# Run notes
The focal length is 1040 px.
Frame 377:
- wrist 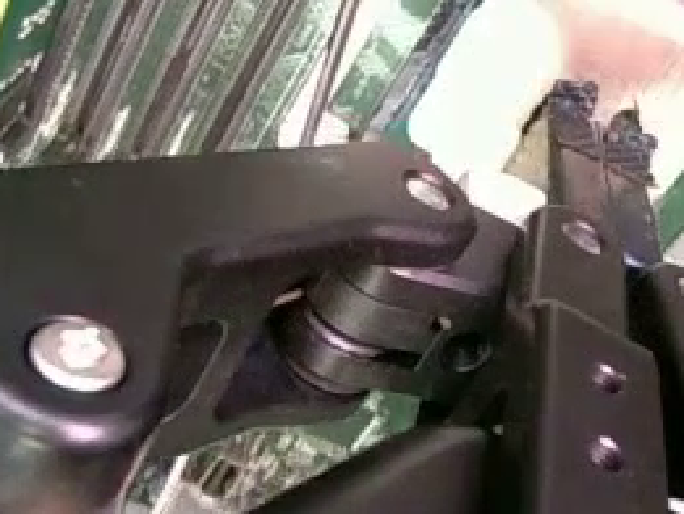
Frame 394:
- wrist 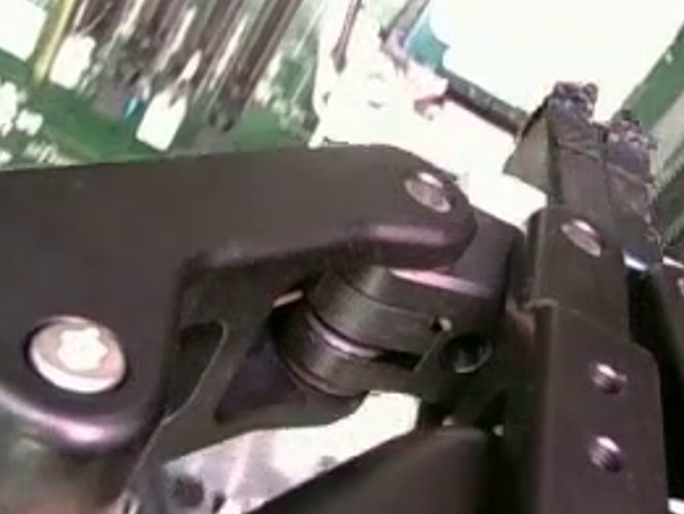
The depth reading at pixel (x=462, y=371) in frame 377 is 11.6 cm.
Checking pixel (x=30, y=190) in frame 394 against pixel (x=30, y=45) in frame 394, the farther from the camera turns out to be pixel (x=30, y=45) in frame 394.
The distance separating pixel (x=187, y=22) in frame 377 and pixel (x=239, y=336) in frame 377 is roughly 8.2 cm.
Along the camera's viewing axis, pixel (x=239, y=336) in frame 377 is 10.4 cm out.
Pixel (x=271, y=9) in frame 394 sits 21.3 cm from the camera.
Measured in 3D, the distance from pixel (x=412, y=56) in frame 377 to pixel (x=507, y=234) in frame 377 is 5.2 cm.
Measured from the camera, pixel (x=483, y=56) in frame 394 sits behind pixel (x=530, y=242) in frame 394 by 9.1 cm.
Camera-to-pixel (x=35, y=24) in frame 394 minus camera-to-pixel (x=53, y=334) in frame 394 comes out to 15.4 cm.
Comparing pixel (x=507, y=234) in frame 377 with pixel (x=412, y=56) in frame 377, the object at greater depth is pixel (x=412, y=56) in frame 377.
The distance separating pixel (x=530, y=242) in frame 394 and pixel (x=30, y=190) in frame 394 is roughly 5.3 cm.
